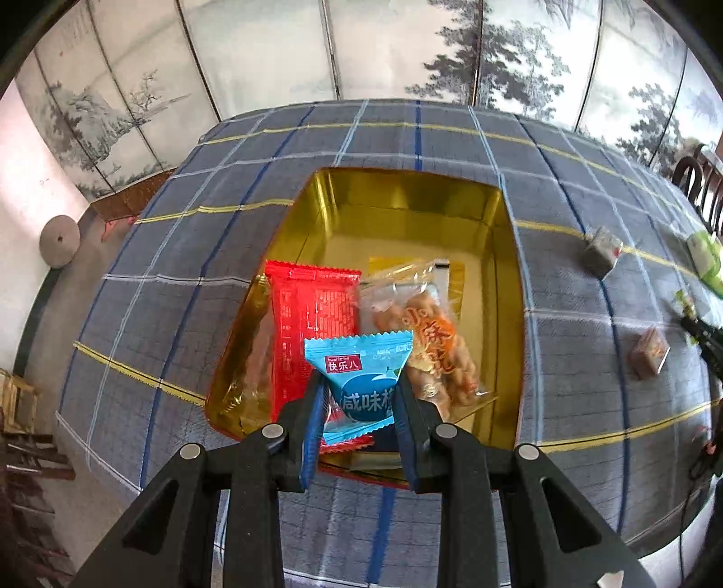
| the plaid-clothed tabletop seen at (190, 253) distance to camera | 27.2 centimetres |
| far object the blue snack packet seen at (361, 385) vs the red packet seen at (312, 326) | the red packet |
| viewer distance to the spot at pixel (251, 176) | 33.4 centimetres |
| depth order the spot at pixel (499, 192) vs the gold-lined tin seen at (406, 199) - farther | the gold-lined tin seen at (406, 199) |
